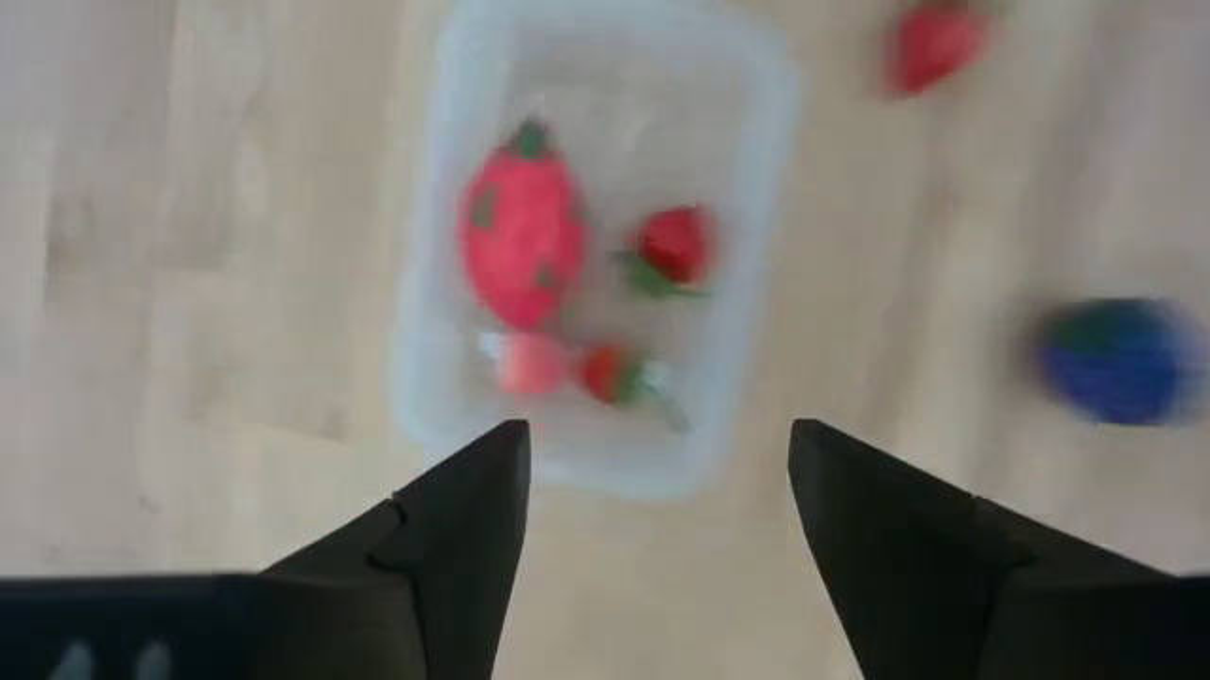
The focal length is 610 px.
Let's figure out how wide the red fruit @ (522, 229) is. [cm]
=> 5 cm
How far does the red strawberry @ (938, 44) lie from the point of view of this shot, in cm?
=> 23 cm
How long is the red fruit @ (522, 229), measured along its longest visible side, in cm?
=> 7 cm
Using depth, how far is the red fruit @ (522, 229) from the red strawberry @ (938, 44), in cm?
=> 17 cm
